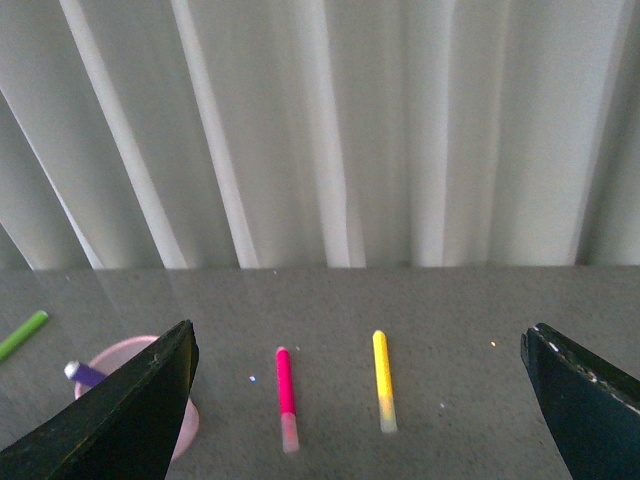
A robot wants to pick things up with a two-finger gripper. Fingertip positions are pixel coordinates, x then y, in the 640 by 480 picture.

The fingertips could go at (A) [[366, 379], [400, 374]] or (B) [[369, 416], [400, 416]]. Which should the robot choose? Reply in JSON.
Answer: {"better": "A", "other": "slips"}

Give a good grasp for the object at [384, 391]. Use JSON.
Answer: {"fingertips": [[367, 373], [399, 372]]}

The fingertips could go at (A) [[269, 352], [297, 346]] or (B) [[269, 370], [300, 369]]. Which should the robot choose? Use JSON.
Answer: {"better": "B", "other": "slips"}

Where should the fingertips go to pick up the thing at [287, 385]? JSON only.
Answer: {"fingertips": [[271, 395], [303, 389]]}

